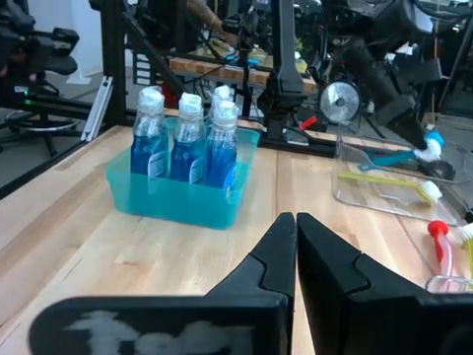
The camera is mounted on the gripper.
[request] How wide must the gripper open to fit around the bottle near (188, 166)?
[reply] 37mm.
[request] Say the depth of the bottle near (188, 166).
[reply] 414mm.
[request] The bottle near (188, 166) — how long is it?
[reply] 111mm.
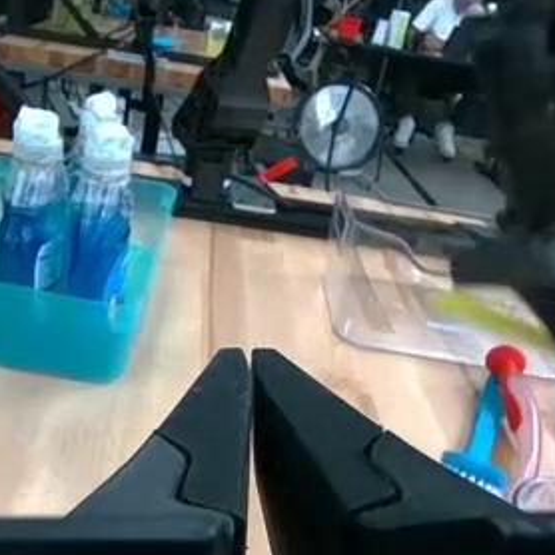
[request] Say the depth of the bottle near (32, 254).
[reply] 413mm.
